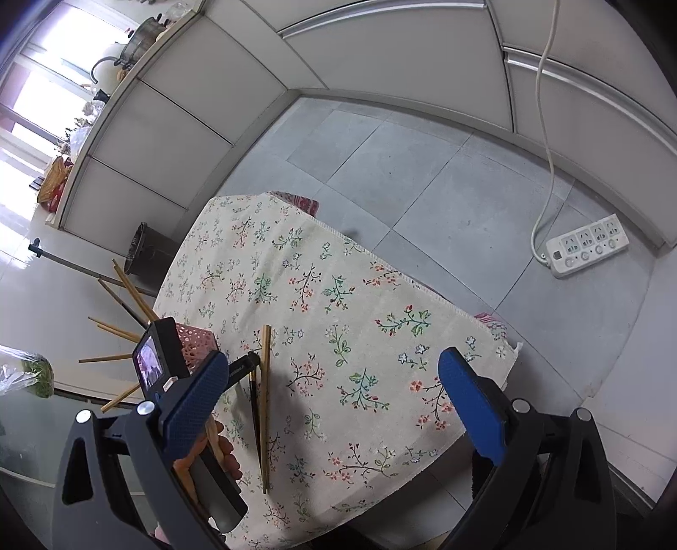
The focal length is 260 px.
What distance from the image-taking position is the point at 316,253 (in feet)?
1.080

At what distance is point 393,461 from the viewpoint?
7.77 inches

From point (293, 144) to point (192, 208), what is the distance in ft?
2.112

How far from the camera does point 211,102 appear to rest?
0.900m

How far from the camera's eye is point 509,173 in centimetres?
46.3

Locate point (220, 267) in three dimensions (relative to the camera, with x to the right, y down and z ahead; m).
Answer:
(-0.209, -0.024, 0.448)

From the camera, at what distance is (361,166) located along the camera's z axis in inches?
28.11

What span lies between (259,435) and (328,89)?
3.603 feet

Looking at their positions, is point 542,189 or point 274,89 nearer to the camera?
point 542,189

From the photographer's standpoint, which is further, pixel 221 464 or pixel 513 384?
pixel 513 384

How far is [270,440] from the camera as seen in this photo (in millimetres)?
282

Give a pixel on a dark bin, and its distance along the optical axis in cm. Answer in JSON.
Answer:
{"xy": [148, 254], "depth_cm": 93.9}

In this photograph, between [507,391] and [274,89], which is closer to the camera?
[507,391]

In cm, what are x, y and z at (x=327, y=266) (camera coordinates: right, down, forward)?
(-0.8, -1.6, 31.2)

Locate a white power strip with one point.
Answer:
[586,246]

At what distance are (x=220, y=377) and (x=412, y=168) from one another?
0.667 meters

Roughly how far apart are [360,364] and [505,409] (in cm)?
19.6

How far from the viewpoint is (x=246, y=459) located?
11.52 inches

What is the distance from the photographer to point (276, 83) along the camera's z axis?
100.7cm
